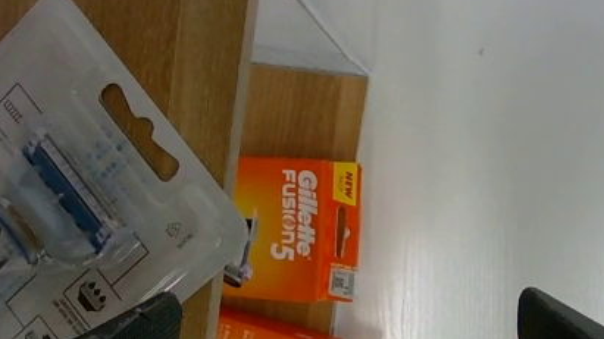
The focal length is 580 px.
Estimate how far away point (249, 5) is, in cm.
17.2
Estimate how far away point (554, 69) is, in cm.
39.5
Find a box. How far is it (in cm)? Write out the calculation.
Location: (297, 203)
Opposite edges: (289, 300), (299, 158)
Size in the image = sqrt((299 - 289)^2 + (300 - 158)^2) = 142 px
True size ≈ 9.9 cm
Depth = focal length * true size / size in the image = 580 * 9.9 / 142 = 40.4 cm
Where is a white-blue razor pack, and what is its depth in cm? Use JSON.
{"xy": [25, 225], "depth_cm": 18.6}
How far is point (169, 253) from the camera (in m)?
0.182
